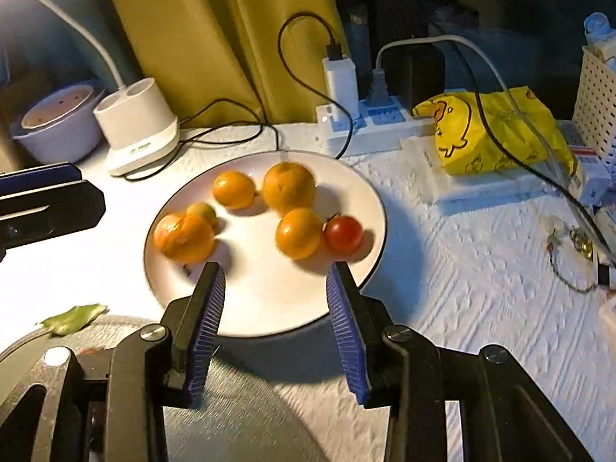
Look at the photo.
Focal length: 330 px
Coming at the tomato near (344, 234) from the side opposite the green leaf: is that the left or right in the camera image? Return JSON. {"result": "right"}
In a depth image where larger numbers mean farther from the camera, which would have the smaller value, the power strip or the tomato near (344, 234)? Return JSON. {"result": "the tomato"}
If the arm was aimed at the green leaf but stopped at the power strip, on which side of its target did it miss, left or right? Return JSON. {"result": "right"}
